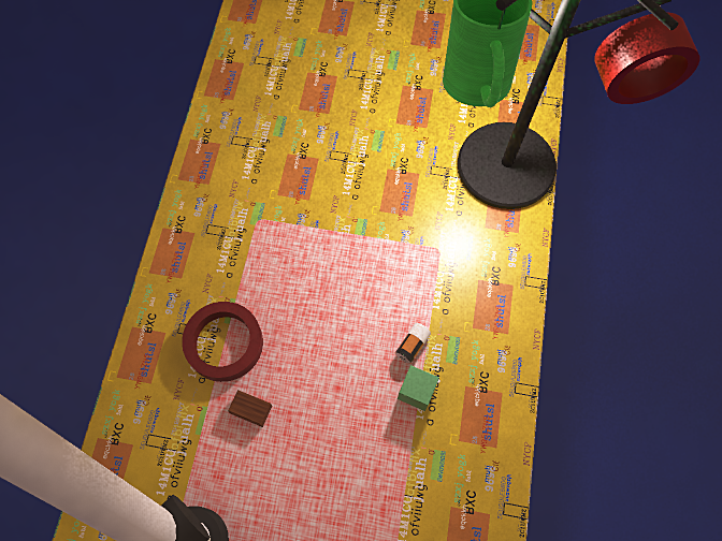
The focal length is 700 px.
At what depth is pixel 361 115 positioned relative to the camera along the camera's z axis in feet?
3.558

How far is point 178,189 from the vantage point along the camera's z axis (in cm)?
103.3

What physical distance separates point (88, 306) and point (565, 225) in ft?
4.226

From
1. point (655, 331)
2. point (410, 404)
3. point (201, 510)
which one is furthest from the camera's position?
point (655, 331)

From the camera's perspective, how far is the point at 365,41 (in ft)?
3.733

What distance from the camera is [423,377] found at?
890mm

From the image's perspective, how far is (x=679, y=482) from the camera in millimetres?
1653

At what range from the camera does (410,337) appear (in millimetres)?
925

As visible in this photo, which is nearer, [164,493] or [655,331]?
[164,493]

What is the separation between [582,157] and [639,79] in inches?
45.96

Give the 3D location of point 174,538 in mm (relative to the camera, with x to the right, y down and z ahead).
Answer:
(-185, 266, 683)

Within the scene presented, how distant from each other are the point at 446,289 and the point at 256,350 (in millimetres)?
277

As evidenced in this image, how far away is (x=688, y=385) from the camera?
173.9cm

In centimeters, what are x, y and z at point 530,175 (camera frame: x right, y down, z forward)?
(24.8, -14.0, 103.0)

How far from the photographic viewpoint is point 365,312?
963 mm

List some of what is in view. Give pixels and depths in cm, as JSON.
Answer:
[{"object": "mug", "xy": [484, 50], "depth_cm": 65.7}, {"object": "block", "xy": [249, 408], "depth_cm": 89.1}, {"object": "battery", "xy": [413, 342], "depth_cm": 92.1}]

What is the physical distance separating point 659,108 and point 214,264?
1.570 meters

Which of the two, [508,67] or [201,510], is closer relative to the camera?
[508,67]
